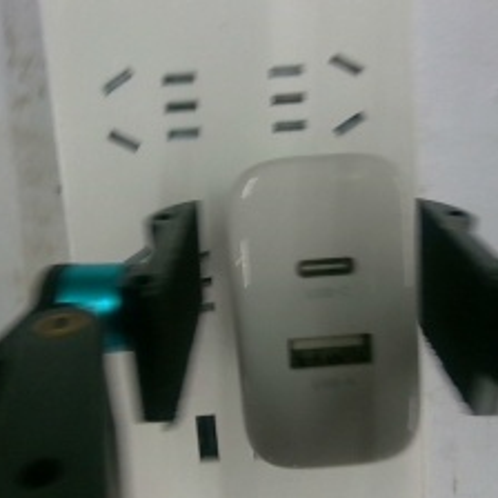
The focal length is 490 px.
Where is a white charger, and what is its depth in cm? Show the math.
Position in the image: (325, 310)
Edge pixels: (234, 318), (413, 304)
Apparent size = √((413 - 234)² + (318 - 304)²) = 180 px
Real size ≈ 3.5 cm
Depth = focal length · real size / apparent size = 490 · 3.5 / 180 = 9.5 cm
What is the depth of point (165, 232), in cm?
9.2
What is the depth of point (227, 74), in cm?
11.3
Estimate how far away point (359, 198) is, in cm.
9.2
